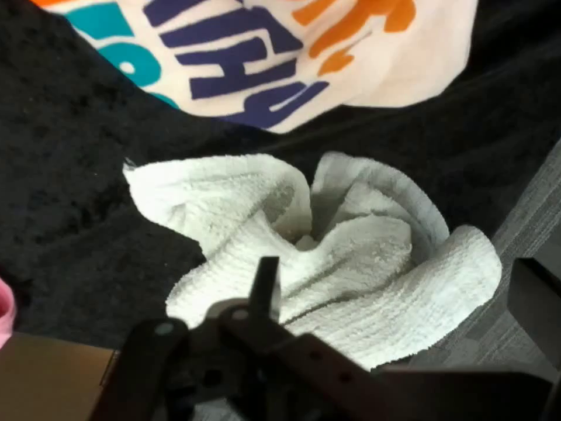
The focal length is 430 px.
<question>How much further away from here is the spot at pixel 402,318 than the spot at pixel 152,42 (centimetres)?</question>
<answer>Approx. 3.5 cm.</answer>
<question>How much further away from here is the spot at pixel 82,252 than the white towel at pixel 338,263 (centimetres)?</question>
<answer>Approx. 5.3 cm.</answer>
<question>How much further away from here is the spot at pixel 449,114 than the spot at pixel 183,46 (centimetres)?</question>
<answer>Approx. 5.8 cm.</answer>
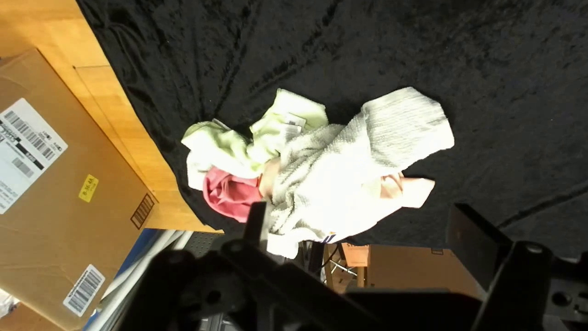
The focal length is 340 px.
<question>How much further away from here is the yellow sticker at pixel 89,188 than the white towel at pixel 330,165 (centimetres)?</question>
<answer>Approx. 15.5 cm.</answer>
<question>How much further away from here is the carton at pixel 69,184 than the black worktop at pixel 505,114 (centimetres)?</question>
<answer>Approx. 8.1 cm.</answer>
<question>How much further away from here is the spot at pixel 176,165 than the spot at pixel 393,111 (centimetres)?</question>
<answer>Approx. 19.5 cm.</answer>
